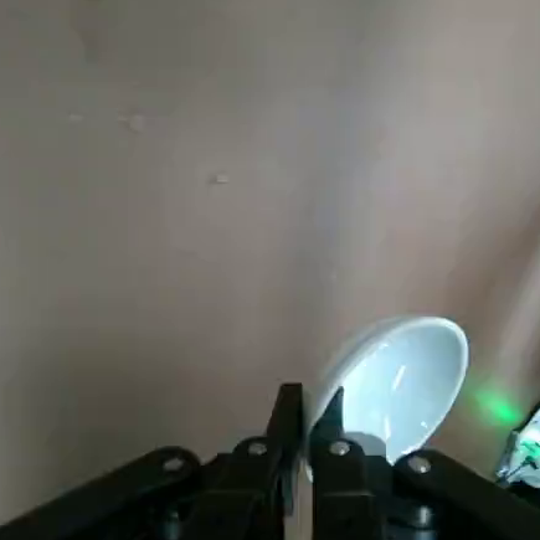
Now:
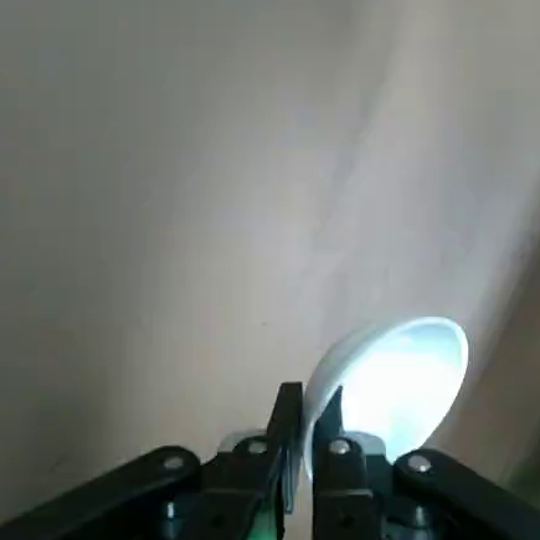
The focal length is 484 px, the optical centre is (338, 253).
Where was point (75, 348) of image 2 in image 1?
[320, 305]
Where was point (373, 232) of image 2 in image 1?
[507, 172]
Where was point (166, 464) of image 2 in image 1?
on the gripper
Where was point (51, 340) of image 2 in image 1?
[306, 302]
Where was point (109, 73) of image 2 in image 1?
[344, 86]
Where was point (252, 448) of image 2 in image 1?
on the gripper
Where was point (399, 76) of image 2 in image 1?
[528, 34]
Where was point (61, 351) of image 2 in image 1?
[312, 309]
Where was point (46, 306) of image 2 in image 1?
[304, 276]
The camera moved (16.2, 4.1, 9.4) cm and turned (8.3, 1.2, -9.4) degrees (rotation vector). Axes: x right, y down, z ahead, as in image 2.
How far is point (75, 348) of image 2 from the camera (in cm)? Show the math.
Same point in image 1: (320, 305)
Lens distortion: small
Without the rotation = (320, 305) rotated by (-8.3, -1.2, 9.4) degrees = (295, 373)
Shift in x = 295 − 75 = 220 px
Pixels from centre = 295 − 338 = -43 px
Depth = (focal length × move right − pixels from centre × move ahead) / shift = (484 × 16.2 − (-43) × 9.4) / 220 = (7840.8 − (-404.2)) / 220 = 8245 / 220 = 37.5 cm
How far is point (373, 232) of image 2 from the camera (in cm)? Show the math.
Same point in image 1: (507, 172)
Lens distortion: small
Without the rotation = (507, 172) rotated by (-8.3, -1.2, 9.4) degrees = (499, 270)
Shift in x = 499 − 373 = 126 px
Pixels from centre = 499 − 338 = 161 px
Depth = (focal length × move right − pixels from centre × move ahead) / shift = (484 × 16.2 − 161 × 9.4) / 126 = (7840.8 − 1513.4) / 126 = 6327.4 / 126 = 50.2 cm
